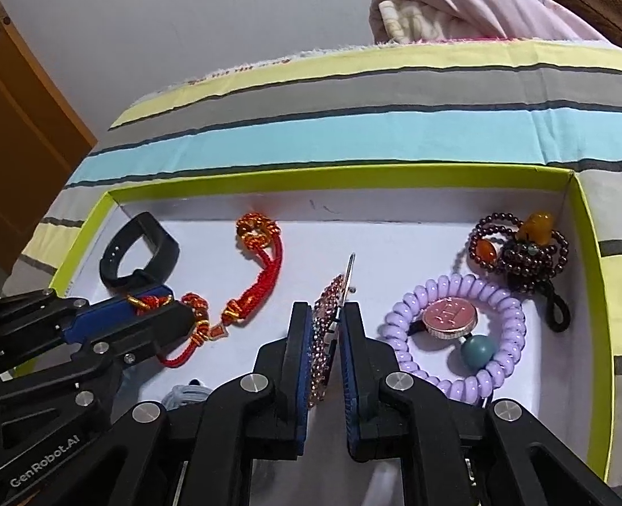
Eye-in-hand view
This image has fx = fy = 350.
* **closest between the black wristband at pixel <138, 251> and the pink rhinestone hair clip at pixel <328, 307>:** the pink rhinestone hair clip
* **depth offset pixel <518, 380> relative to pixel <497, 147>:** -2.4in
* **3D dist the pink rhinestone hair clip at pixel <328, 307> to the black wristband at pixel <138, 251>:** 5.8in
